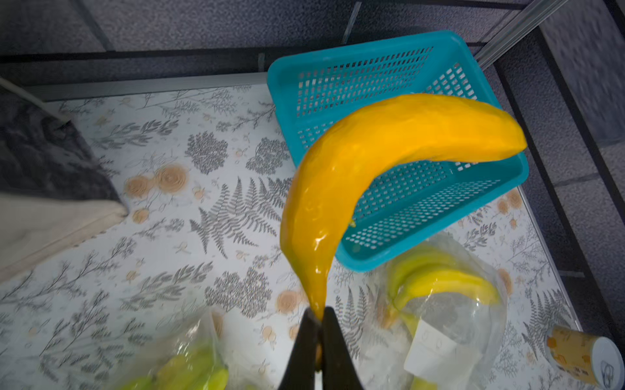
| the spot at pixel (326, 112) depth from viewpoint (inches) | 15.1 |
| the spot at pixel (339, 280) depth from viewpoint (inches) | 13.2 |
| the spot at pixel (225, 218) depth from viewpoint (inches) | 12.4 |
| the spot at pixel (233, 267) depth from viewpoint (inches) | 12.0 |
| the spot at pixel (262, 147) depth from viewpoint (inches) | 13.9 |
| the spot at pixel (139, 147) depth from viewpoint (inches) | 12.1 |
